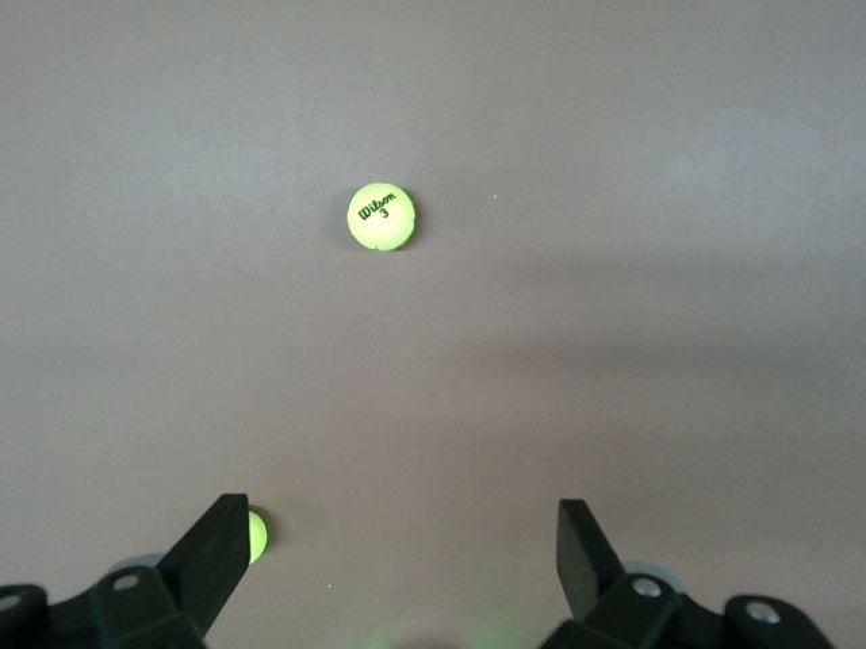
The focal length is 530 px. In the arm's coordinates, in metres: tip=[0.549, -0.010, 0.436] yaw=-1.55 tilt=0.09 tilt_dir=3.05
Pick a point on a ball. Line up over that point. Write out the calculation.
Ball: at (380, 218)
Spot straight below the gripper: (432, 315)
Gap right in the image ~ -0.047 m
Gap up in the image ~ 0.108 m
Image right, in the arm's axes = (cos(yaw), sin(yaw)) = (cos(-1.55), sin(-1.55)) = (0.021, -1.000)
Image up, in the arm's axes = (-sin(yaw), cos(yaw)) = (1.000, 0.021)
Move = gap right * image right + gap up * image up = -0.047 * (0.021, -1.000) + 0.108 * (1.000, 0.021) = (0.107, 0.049) m
Goal = tip + move = (0.549, -0.010) + (0.107, 0.049) = (0.656, 0.039) m
Length of the move = sqrt(0.107**2 + 0.049**2) = 0.118 m
Lined up already (within 0.02 m)? 0.118 >= 0.02, so no
